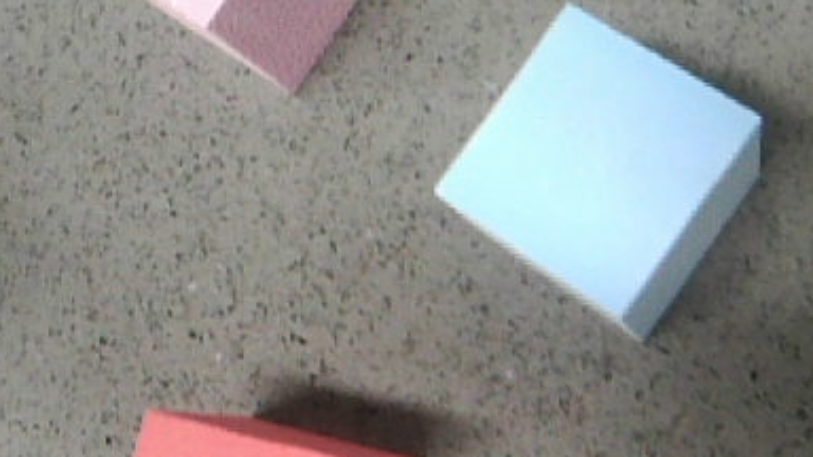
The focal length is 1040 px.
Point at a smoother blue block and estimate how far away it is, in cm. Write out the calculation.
Pixel: (610, 163)
Edges: (537, 268), (677, 66)
Span in pixels = sqrt((677 - 537)^2 + (268 - 66)^2) = 246 px
True span ≈ 6.1 cm
Distance = focal length * true span / span in pixels = 1040 * 6.1 / 246 = 25.8 cm
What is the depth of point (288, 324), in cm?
33.4
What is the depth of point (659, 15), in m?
0.328
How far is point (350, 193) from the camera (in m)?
0.338
